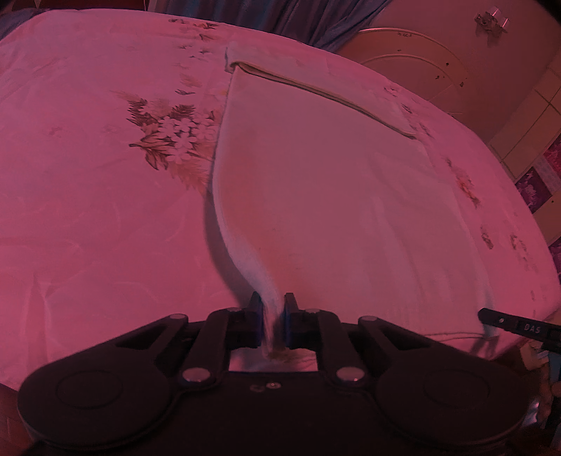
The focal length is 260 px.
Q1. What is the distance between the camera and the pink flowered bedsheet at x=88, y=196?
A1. Approximately 0.147 metres.

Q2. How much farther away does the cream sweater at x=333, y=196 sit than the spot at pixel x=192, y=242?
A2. About 0.075 metres further away.

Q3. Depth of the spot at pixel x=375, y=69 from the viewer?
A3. 1.547 metres or so.

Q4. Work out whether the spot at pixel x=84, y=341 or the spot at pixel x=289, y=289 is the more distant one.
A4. The spot at pixel x=289, y=289 is more distant.

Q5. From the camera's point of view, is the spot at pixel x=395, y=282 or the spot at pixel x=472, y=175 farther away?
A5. The spot at pixel x=472, y=175 is more distant.

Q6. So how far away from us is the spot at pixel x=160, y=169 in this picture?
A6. Looks like 0.182 metres.

